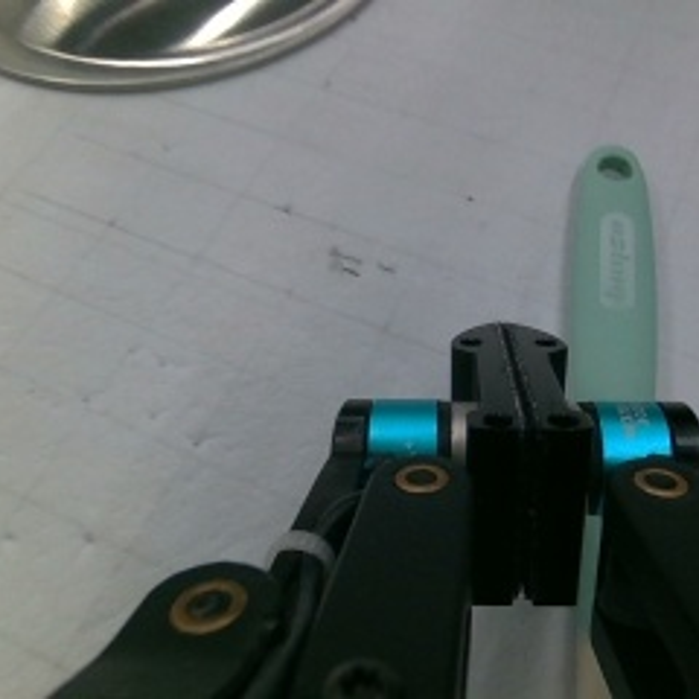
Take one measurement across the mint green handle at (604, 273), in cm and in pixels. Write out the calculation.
Real span ≈ 1.8 cm
Opposite edges: (569, 273), (653, 273)
Apparent span = 653 - 569 = 84 px
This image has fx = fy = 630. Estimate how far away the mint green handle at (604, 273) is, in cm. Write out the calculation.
Depth = focal length * real span / apparent span = 630 * 1.8 / 84 = 13.5 cm
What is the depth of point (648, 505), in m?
0.065
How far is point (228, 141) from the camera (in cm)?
15.8
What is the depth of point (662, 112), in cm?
16.2
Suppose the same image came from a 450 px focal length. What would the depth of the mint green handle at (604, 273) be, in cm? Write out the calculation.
Depth = focal length * real span / apparent span = 450 * 1.8 / 84 = 9.6 cm
